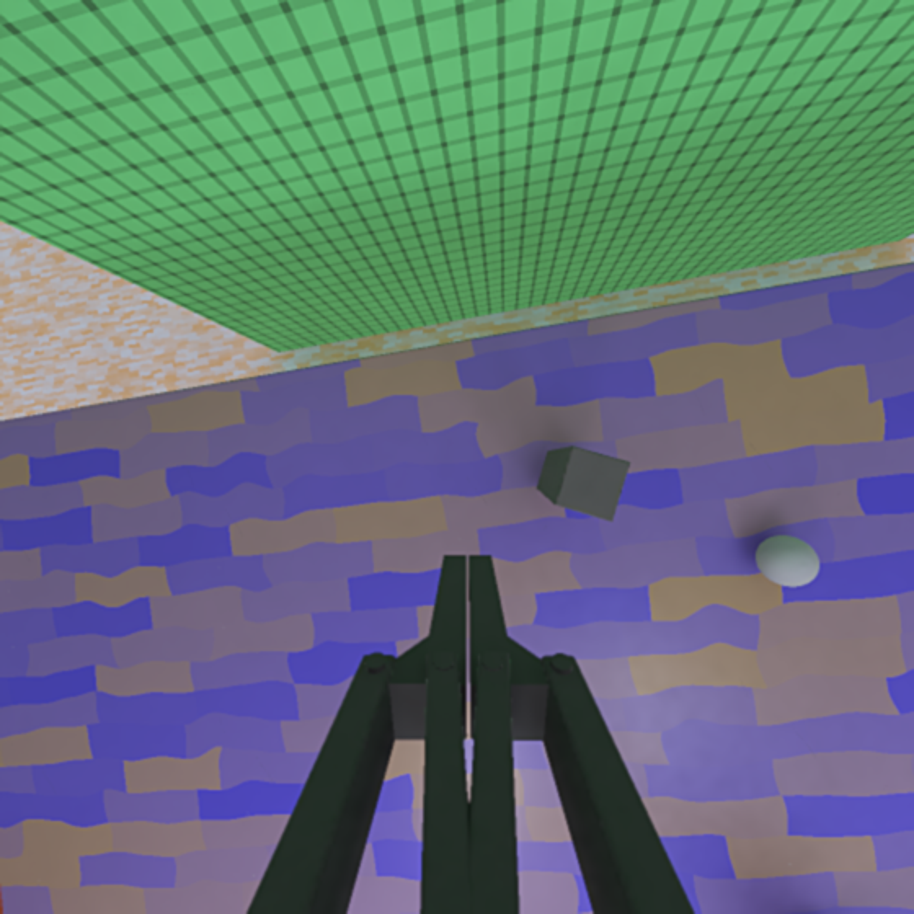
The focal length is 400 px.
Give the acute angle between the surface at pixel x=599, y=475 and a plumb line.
90°.
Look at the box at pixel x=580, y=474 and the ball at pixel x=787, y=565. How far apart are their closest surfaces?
5.9 inches.
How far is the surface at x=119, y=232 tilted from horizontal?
90°.
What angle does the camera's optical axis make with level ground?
83°.
